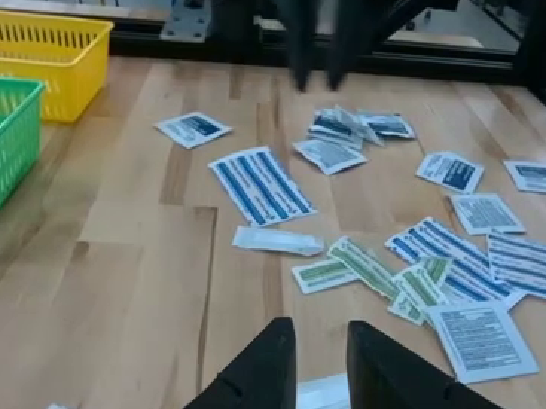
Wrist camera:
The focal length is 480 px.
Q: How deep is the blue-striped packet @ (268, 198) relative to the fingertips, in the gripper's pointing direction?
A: 257 millimeters
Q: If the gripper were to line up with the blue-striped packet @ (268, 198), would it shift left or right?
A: Left
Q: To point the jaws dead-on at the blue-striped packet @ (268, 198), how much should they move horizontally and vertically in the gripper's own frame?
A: Left: 20 millimeters, down: 28 millimeters
